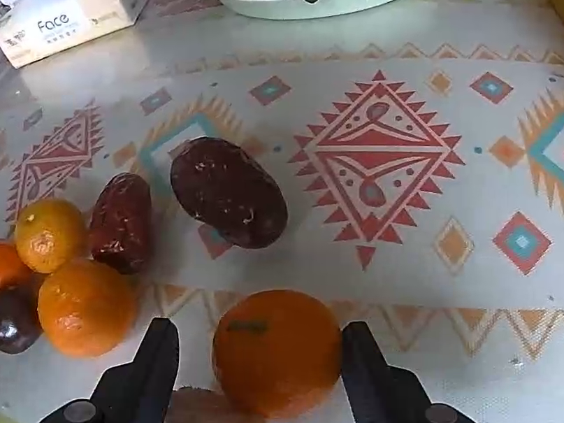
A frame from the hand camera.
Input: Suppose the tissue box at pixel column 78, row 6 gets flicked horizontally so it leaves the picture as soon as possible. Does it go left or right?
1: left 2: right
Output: 1
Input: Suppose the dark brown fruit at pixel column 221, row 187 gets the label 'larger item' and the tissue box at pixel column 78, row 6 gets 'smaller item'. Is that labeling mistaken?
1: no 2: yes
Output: 2
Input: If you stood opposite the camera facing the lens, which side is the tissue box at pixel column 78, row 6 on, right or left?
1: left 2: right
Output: 2
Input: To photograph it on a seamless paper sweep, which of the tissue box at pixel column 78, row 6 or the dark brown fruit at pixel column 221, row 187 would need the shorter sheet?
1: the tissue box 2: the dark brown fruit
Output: 2
